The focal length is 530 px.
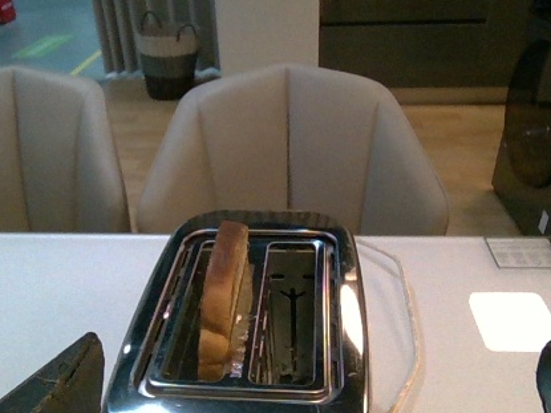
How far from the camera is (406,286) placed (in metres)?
0.67

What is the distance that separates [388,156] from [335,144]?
94mm

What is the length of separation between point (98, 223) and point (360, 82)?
50.5cm

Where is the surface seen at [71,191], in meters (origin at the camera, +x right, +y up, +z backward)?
(-0.367, 0.026, -0.950)

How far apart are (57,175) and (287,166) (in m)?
0.41

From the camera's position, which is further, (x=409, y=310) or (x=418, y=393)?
(x=409, y=310)

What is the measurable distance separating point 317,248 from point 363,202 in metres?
0.53

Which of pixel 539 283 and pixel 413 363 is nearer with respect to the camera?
pixel 413 363

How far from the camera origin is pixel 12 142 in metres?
0.96

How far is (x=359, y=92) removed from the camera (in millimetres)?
892

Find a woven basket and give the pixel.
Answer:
(167, 57)

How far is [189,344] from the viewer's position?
0.34 metres

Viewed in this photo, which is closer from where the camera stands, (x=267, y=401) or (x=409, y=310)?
(x=267, y=401)

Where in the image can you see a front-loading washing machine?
(542,112)

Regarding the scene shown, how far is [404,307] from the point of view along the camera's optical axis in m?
0.65

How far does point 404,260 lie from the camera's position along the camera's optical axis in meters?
0.73

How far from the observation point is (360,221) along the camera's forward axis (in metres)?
0.94

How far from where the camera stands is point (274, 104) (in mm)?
914

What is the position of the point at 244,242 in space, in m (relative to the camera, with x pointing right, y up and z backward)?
(-0.021, -0.025, -0.368)
